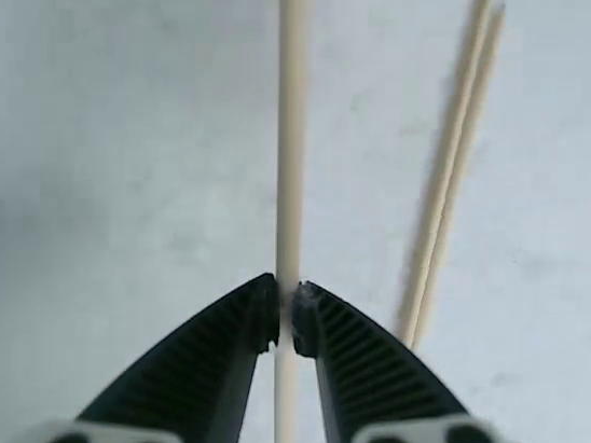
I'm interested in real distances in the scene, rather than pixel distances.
the point at (351, 148) to the point at (452, 155) straight line: 45 millimeters.
closer to viewer the point at (192, 388) vs the point at (188, 249): The point at (192, 388).
the point at (452, 155) camera depth: 211 millimeters.
the point at (351, 148) distance to camera: 206 millimeters.
the point at (66, 309) distance from viewpoint: 203 millimeters.
the point at (66, 309) ↔ the point at (192, 388) distance: 133 millimeters.
